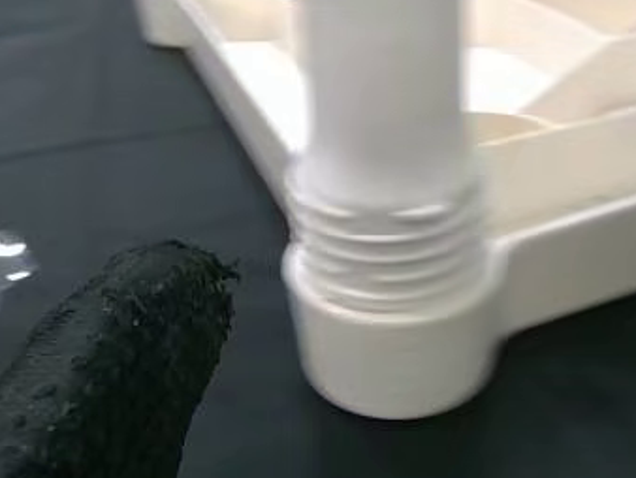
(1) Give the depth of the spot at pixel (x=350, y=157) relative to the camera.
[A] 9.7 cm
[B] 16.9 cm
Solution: [B] 16.9 cm
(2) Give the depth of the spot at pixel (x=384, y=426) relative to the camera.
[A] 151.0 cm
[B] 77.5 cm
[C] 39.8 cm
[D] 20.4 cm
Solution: [D] 20.4 cm
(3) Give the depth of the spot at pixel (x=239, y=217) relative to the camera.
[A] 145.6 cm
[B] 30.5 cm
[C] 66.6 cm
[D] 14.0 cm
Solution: [B] 30.5 cm
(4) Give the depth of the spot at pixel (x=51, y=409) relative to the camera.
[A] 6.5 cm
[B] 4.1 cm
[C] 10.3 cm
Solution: [A] 6.5 cm
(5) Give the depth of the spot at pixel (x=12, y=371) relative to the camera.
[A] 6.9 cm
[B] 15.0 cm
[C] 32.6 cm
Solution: [A] 6.9 cm
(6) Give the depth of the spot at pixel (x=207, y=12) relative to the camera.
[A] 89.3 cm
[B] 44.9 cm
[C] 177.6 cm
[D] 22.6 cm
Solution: [B] 44.9 cm
